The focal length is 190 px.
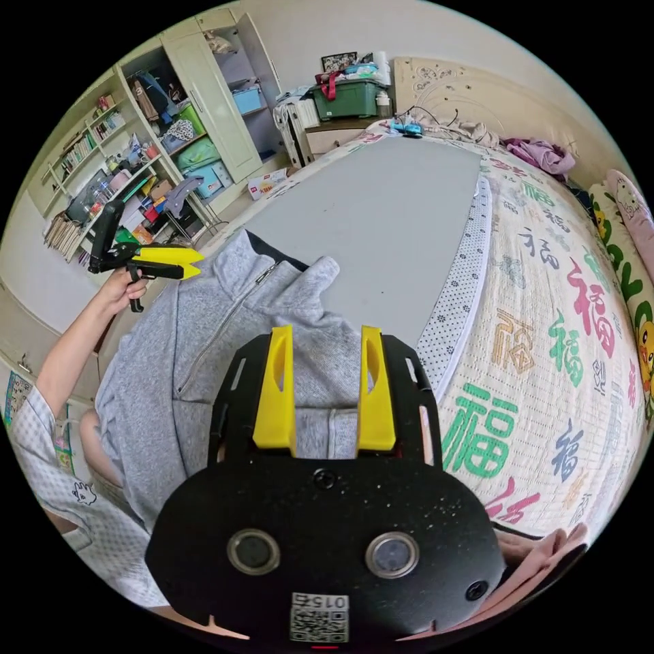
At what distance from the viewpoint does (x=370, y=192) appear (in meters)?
0.371

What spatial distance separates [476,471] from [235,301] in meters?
0.394

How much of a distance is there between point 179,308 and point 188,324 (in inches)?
2.63

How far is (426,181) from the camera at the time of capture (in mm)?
365

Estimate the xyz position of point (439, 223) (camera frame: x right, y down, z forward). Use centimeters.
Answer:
(20.9, -20.3, 28.8)

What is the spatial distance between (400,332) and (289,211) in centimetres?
37.4

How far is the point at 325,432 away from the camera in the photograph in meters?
0.179

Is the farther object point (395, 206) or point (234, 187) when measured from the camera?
point (234, 187)

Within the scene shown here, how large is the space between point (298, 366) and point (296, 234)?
0.262 meters

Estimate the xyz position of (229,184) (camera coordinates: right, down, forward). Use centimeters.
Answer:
(-108.1, -165.8, 160.5)

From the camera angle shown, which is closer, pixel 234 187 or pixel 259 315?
pixel 259 315

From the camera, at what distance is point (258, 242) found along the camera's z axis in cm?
34.9

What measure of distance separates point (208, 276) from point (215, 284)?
37mm

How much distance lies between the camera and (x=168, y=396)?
0.232m

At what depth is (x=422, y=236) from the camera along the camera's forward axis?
28.1 centimetres

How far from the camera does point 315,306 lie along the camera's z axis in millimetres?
225

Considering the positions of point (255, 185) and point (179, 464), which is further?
point (255, 185)

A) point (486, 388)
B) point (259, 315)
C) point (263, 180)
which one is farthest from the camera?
point (263, 180)

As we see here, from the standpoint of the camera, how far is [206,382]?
0.773ft

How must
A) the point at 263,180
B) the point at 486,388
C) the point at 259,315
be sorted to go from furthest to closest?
1. the point at 263,180
2. the point at 259,315
3. the point at 486,388

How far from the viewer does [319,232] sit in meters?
0.331

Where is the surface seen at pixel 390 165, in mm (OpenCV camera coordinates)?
(195, -514, 439)

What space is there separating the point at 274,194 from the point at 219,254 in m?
0.371
